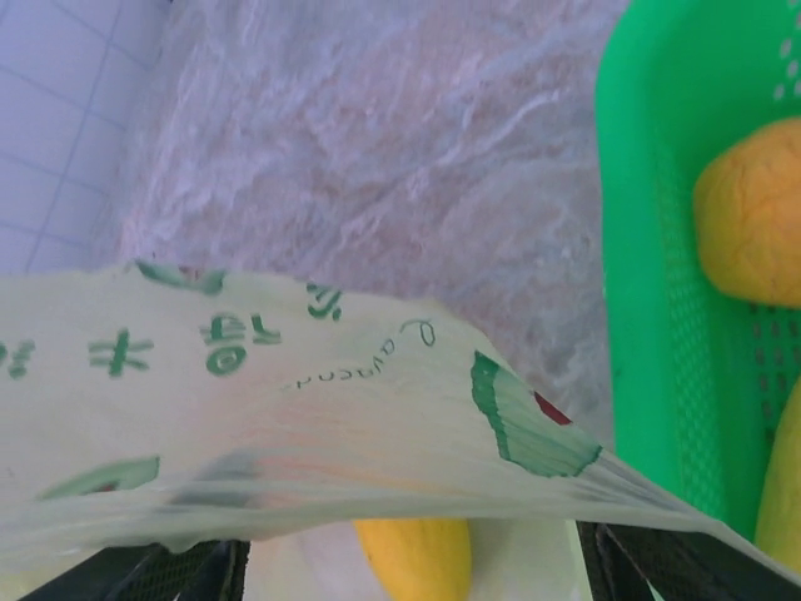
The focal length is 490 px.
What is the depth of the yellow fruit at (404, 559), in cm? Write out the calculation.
Real size ≈ 5.0 cm
Endpoints: (368, 559), (471, 559)
Apparent size = 471 - 368 = 103 px
Depth = focal length × real size / apparent size = 490 × 5.0 / 103 = 23.8 cm
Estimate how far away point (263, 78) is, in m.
0.449
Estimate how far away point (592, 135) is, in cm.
28.0
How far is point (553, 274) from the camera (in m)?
0.274
